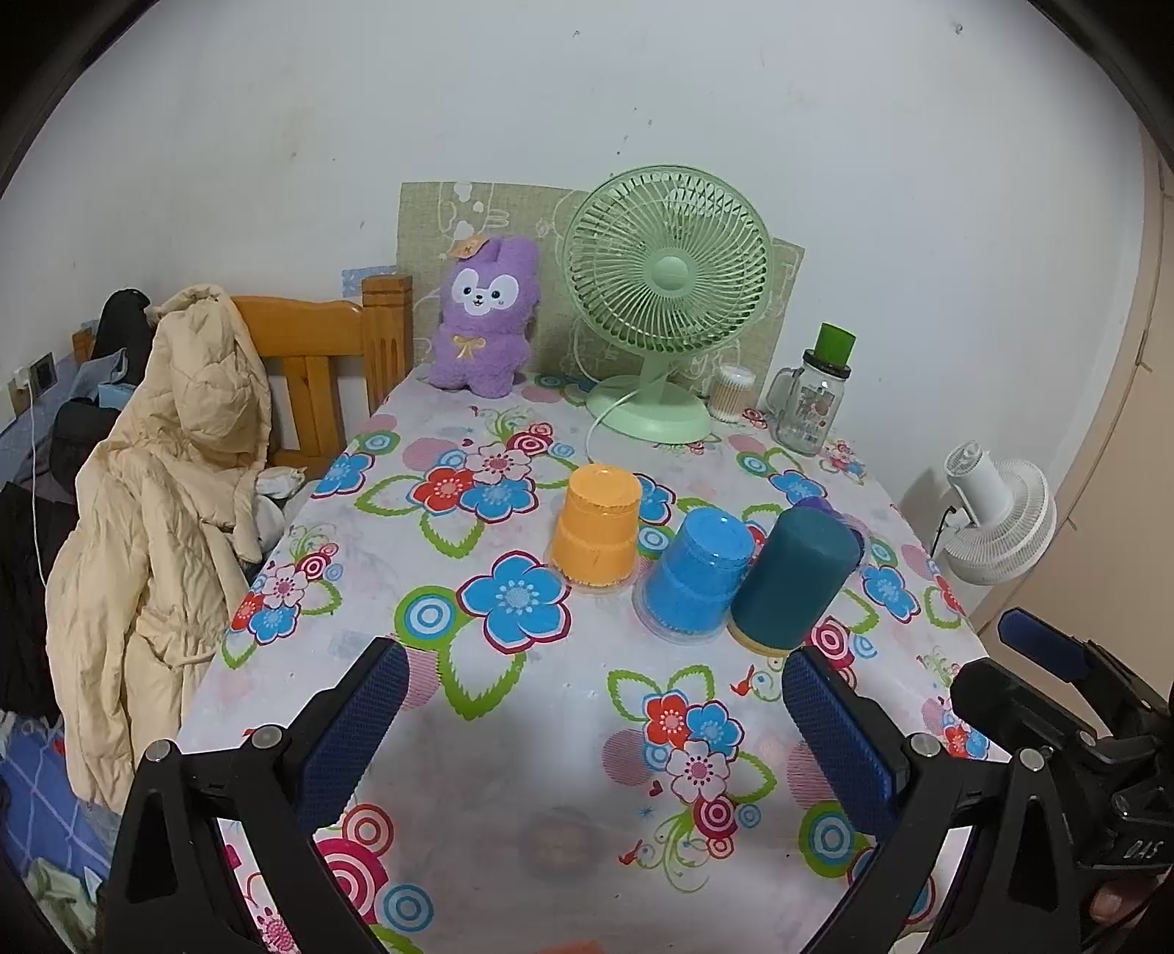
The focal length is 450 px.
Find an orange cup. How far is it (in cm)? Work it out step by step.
Location: (593, 548)
Endpoints: (587, 584), (611, 467)
Apparent span = √((611 − 587)² + (584 − 467)²) = 119 px
Actual span ≈ 9.0 cm
Distance = focal length × actual span ÷ apparent span = 450 × 9.0 ÷ 119 = 34.0 cm
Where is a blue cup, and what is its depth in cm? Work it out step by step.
Location: (687, 594)
Endpoints: (659, 634), (738, 519)
Apparent span = √((738 − 659)² + (634 − 519)²) = 140 px
Actual span ≈ 10.3 cm
Distance = focal length × actual span ÷ apparent span = 450 × 10.3 ÷ 140 = 33.1 cm
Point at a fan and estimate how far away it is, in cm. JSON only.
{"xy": [666, 253], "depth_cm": 38.2}
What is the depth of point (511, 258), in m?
0.534
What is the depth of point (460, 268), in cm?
53.1
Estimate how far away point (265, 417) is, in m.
0.631
